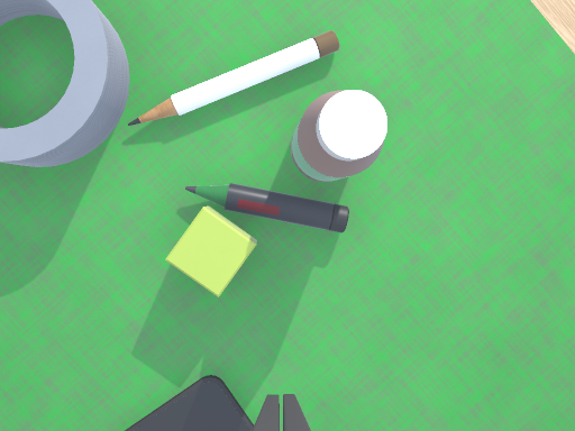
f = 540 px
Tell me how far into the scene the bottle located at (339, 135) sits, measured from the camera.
232 millimetres
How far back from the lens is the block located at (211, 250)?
300 millimetres
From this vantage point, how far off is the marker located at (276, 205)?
321 millimetres
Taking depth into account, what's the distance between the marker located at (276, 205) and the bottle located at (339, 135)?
98 millimetres
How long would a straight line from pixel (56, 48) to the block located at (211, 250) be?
160 millimetres
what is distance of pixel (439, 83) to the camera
341 millimetres
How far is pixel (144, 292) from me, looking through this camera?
335 millimetres
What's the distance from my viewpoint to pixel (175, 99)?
321 millimetres
